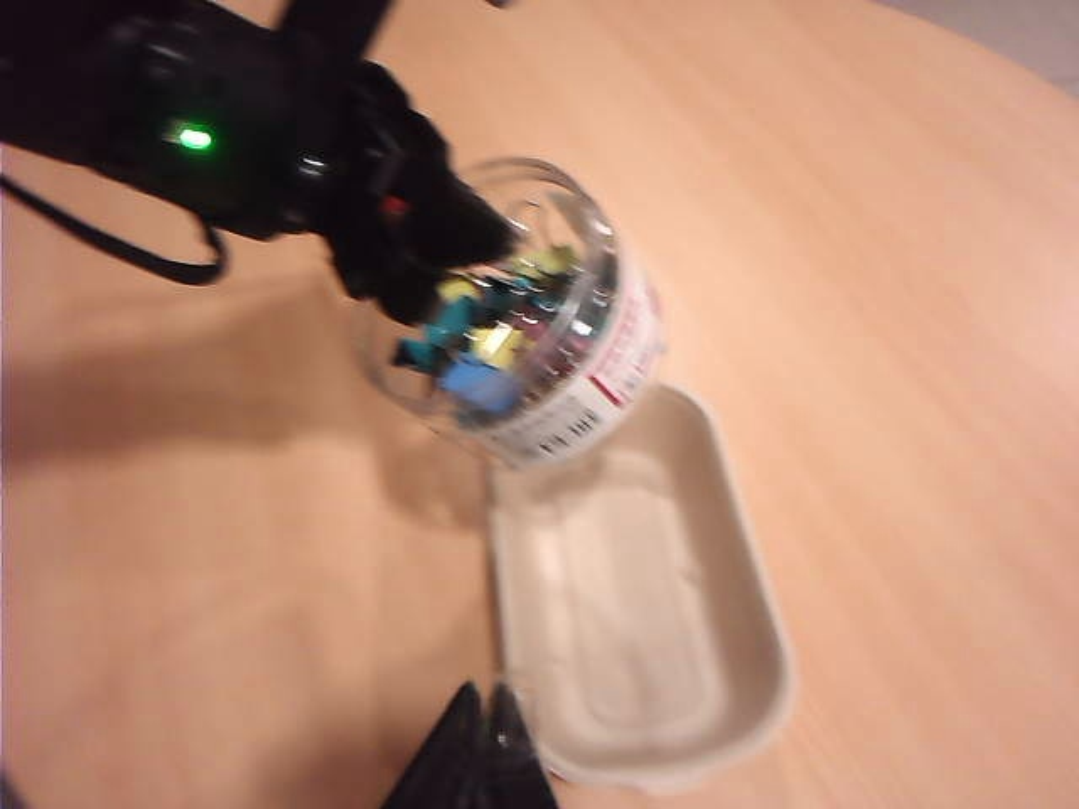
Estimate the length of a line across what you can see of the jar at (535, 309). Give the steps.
True size ~ 9.9 cm
Edges: (454, 430), (602, 212)
Apparent size = sqrt((602 - 454)**2 + (430 - 212)**2) = 263 px
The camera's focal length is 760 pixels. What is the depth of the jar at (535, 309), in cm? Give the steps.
Depth = focal length * true size / apparent size = 760 * 9.9 / 263 = 28.6 cm
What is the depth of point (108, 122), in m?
0.202
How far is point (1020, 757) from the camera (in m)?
0.327
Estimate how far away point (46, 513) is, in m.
0.413
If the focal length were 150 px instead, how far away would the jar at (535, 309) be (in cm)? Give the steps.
Depth = focal length * true size / apparent size = 150 * 9.9 / 263 = 5.6 cm
